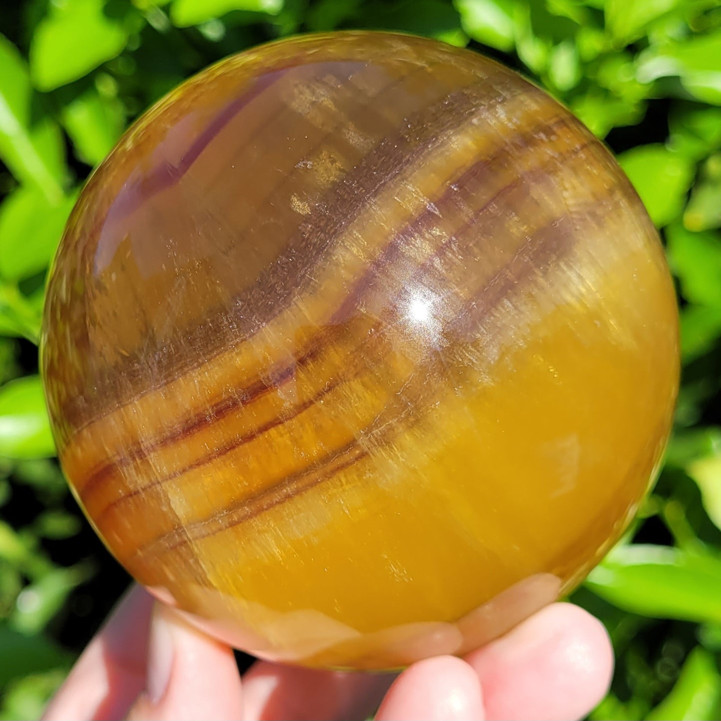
The polished stone sphere seen at (361, 348): how wide? Roughly 0.091 meters
Which has the larger distance to the camera, the polished stone sphere seen at (361, 348) or the green leaf seen at (659, 179)? The green leaf
